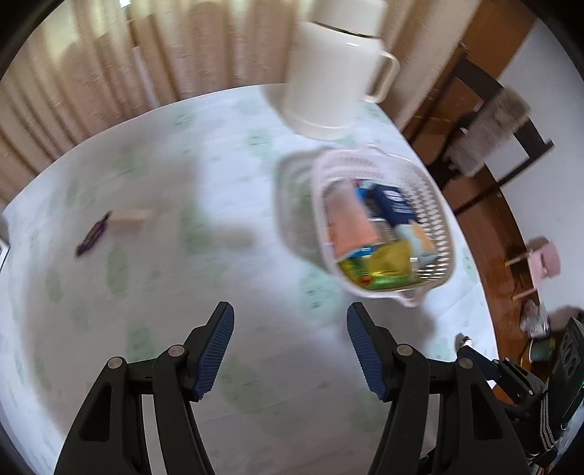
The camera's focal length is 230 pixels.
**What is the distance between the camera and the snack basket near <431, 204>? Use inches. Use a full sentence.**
The camera sees the snack basket near <431, 204> at a depth of 9.5 in.

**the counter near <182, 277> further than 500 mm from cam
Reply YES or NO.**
NO

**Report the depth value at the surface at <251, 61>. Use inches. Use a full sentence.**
Looking through the camera, the surface at <251, 61> is about 24.2 in away.

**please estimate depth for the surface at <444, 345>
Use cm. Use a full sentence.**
The camera sees the surface at <444, 345> at a depth of 24.1 cm.

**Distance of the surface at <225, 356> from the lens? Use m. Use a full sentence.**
The camera is separated from the surface at <225, 356> by 0.212 m.

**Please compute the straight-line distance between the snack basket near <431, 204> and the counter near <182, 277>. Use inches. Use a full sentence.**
The Euclidean distance from the snack basket near <431, 204> to the counter near <182, 277> measures 12.3 in.

